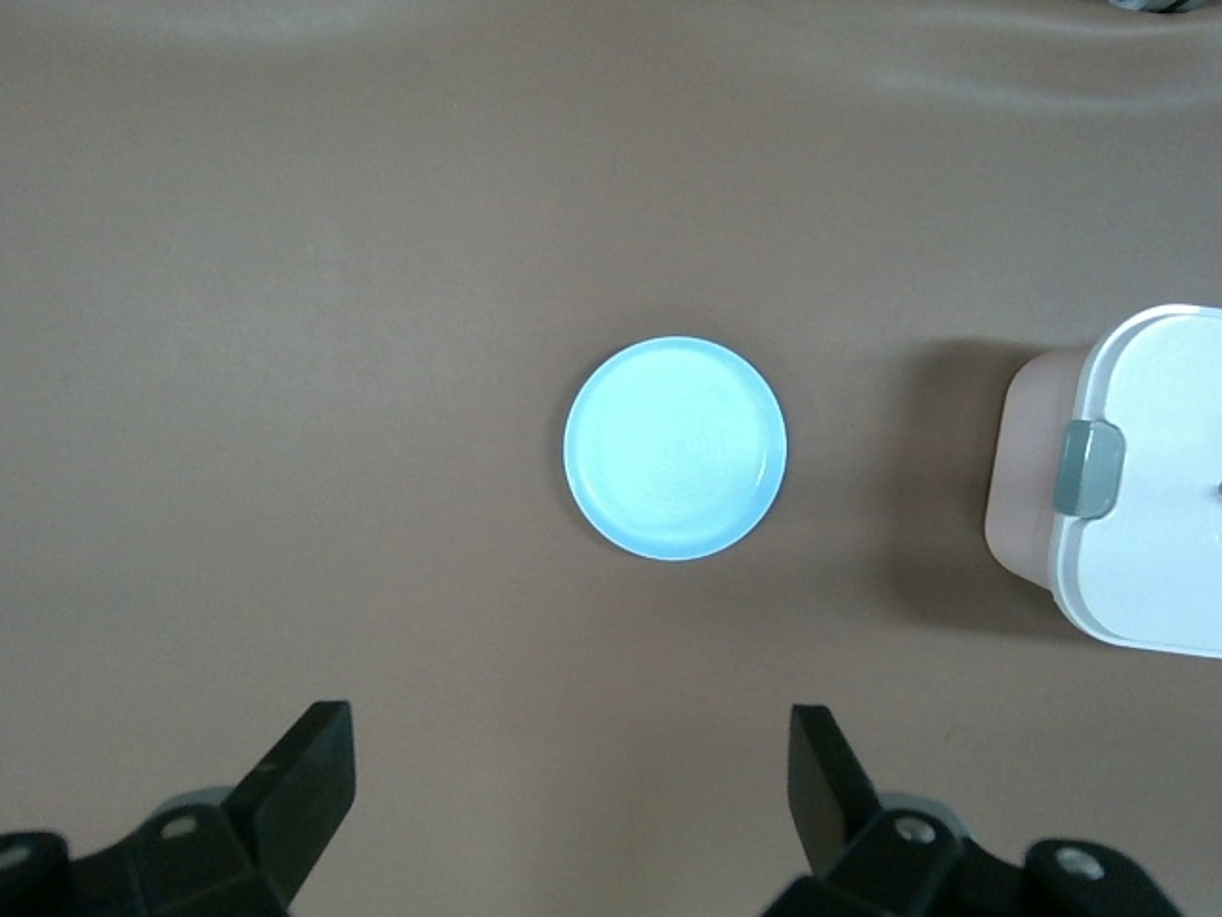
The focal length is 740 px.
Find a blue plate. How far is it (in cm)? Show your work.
Position in the image: (673, 449)
Edge pixels: (564, 448), (787, 448)
Size in the image = 787 − 564 = 223 px
True size ≈ 18.8 cm
Depth = focal length × true size / size in the image = 740 × 18.8 / 223 = 62.4 cm
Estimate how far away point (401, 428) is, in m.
0.619
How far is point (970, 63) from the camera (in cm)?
62.2
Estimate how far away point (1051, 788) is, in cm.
68.3
